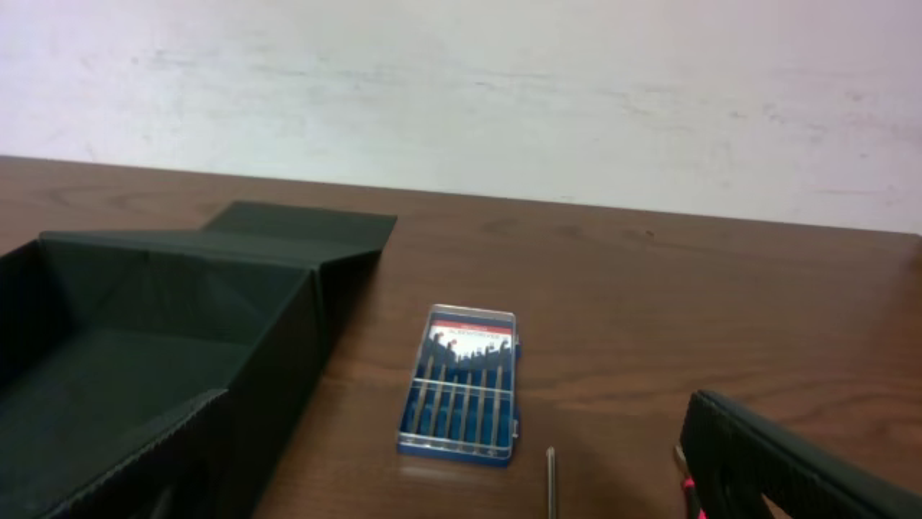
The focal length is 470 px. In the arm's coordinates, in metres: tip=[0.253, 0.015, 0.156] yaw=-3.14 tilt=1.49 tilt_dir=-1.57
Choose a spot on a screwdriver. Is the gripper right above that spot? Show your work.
Screwdriver: at (551, 483)
Where the gripper would land: below the picture
Error right in the picture ≈ 0.059 m
Error up in the picture ≈ 0.106 m
Picture right, in the arm's axes = (cos(yaw), sin(yaw)) = (cos(-3.14), sin(-3.14)) = (-1.000, -0.002)
Picture up, in the arm's axes = (-sin(yaw), cos(yaw)) = (0.002, -1.000)
Move = error right × picture right + error up × picture up = 0.059 × (-1.000, -0.002) + 0.106 × (0.002, -1.000) = (-0.059, -0.106) m
New position = tip + move = (0.253, 0.015) + (-0.059, -0.106) = (0.194, -0.091) m
Distance to move = √((-0.059)² + (-0.106)²) = 0.121 m
Lined up (within 0.02 m)? 0.121 ≥ 0.02, so no
